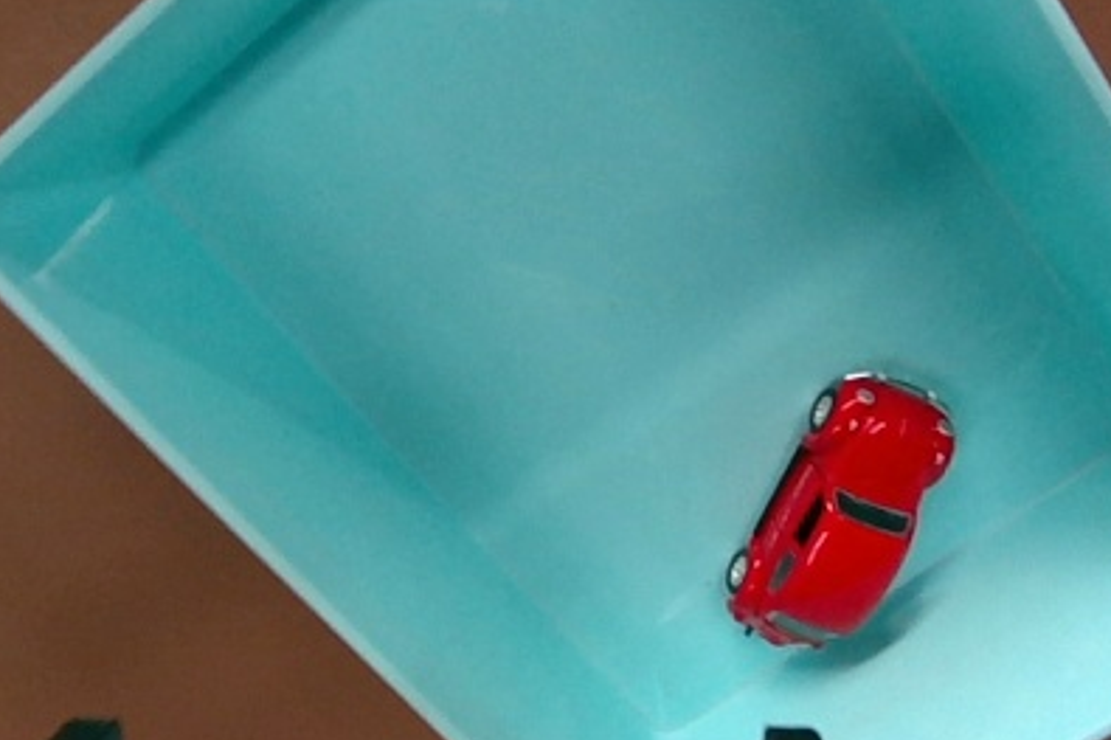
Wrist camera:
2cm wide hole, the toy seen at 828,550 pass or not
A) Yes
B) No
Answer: B
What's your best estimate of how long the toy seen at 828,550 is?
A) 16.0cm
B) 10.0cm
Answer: B
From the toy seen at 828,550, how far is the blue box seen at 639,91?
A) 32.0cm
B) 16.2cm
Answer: B
